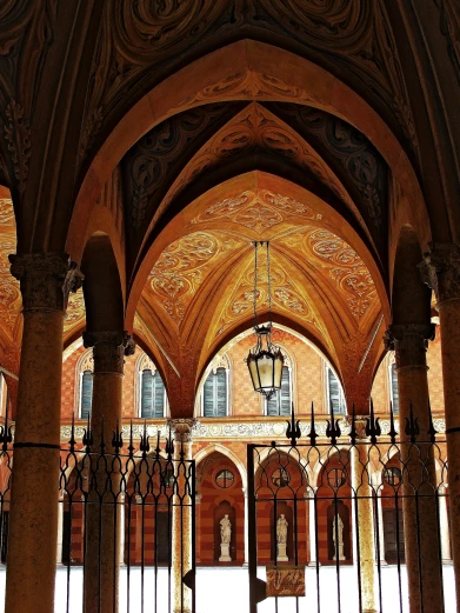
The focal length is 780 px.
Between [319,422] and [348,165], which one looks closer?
[348,165]

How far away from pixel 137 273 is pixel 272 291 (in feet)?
16.5

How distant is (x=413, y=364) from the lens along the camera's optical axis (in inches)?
322

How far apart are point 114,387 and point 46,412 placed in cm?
244

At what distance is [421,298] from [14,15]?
4.82 m

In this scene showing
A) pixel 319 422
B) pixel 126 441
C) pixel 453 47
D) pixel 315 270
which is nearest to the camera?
pixel 453 47

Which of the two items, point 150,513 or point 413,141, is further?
point 150,513

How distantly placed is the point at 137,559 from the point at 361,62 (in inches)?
903

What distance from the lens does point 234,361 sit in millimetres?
29302

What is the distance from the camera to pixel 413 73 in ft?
20.5

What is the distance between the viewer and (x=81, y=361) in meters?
28.9

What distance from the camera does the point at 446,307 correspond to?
5.99m

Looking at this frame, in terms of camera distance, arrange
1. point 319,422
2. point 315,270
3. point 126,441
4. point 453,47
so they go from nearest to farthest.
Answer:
point 453,47, point 315,270, point 126,441, point 319,422

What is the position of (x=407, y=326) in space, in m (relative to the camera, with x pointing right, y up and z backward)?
(1.91, -0.22, -8.36)

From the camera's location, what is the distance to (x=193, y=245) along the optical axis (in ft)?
38.9

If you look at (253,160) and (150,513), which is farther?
(150,513)

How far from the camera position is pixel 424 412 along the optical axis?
7.93 meters

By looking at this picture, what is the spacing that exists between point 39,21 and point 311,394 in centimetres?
2337

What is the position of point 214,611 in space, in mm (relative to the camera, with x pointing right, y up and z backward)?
(-292, -5808, -14545)

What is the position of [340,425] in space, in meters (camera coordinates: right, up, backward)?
(3.78, -4.07, -26.43)

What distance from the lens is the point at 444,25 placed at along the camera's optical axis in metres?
6.13

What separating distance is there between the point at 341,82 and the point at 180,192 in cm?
286

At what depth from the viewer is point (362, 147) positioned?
27.6 ft
